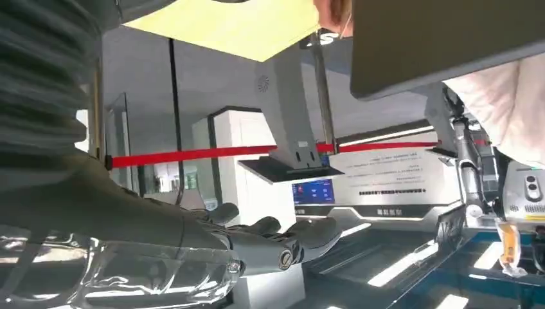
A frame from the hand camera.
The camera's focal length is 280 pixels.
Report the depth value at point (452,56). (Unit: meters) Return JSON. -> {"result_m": 0.086}
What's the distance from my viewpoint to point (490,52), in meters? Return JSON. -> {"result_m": 0.079}
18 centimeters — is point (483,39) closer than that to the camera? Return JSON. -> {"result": true}
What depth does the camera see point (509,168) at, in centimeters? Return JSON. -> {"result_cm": 148.2}
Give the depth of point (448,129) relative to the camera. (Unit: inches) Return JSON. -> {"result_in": 118.8}
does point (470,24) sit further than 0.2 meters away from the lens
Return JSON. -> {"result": false}
